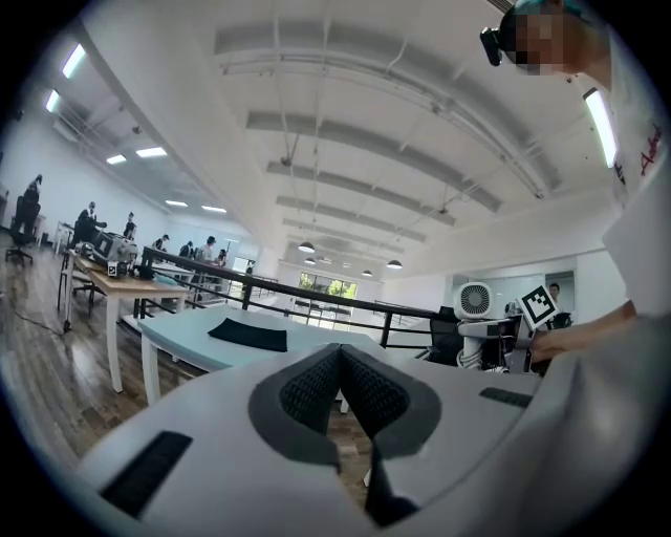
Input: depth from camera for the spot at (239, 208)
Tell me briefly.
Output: Roughly 3.19 metres from the viewpoint.
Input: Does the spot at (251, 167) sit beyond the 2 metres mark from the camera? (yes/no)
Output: yes
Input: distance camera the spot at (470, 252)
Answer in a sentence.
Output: It's 4.00 metres away.
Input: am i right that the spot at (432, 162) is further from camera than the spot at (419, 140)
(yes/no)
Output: yes
